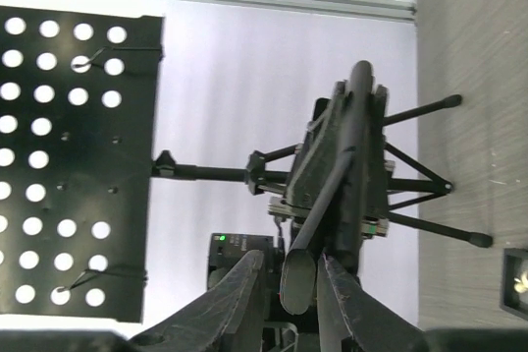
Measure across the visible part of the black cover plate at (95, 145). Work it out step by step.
Physical size ≈ 39.2 cm
Edges: (37, 313), (60, 12)
Apparent size = √((60 − 37)² + (313 − 12)²) = 302 px
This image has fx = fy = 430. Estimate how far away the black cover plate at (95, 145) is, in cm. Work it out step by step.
Depth = focal length × physical size ÷ apparent size = 430 × 39.2 ÷ 302 = 55.8 cm
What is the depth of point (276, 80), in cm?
84.8
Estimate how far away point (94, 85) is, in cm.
55.2
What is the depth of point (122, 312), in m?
0.536
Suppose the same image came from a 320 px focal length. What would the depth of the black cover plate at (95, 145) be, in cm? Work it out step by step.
Depth = focal length × physical size ÷ apparent size = 320 × 39.2 ÷ 302 = 41.5 cm
